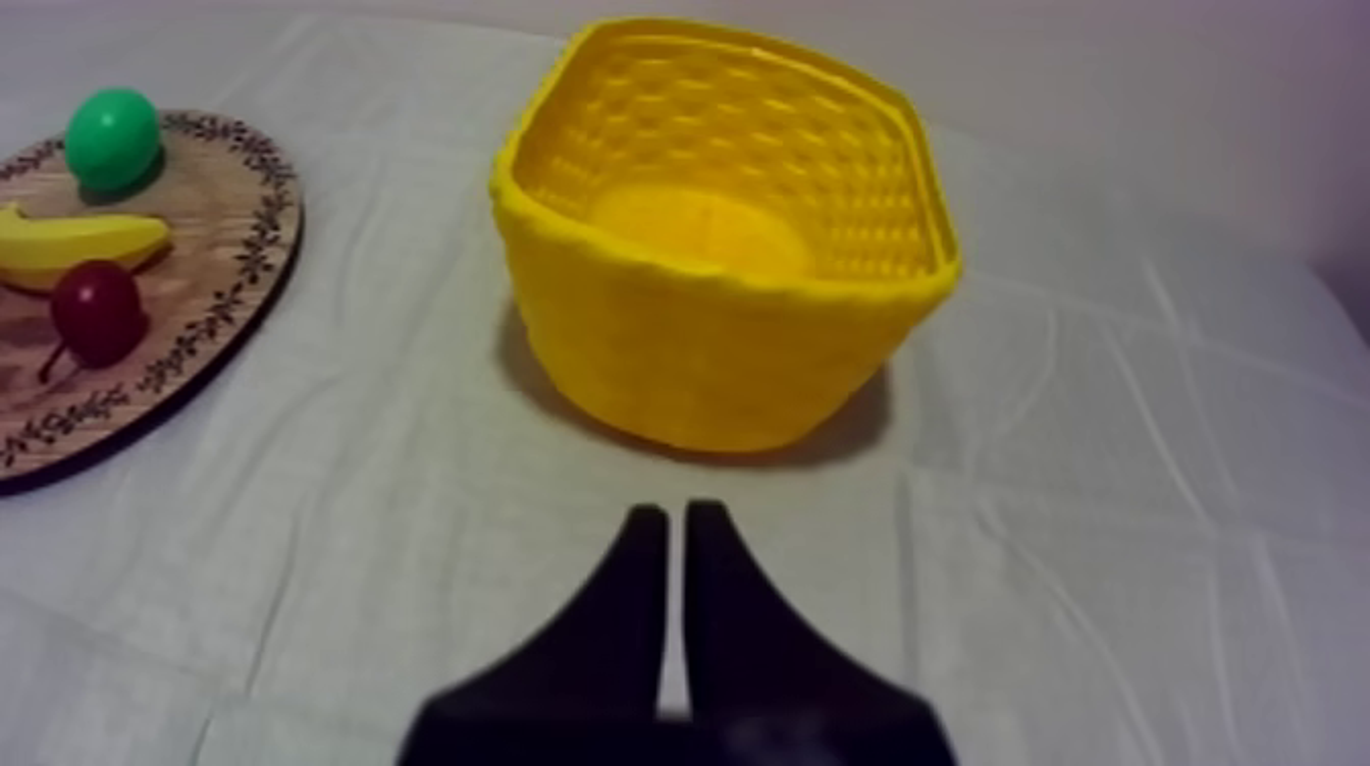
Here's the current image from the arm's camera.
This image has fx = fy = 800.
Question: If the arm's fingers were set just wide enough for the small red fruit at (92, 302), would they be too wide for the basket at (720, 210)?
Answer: No.

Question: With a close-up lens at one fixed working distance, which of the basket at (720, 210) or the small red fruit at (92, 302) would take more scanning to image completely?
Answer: The basket.

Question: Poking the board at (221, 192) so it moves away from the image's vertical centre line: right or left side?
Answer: Right.

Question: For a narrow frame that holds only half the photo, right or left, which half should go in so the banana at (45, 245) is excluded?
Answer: Right.

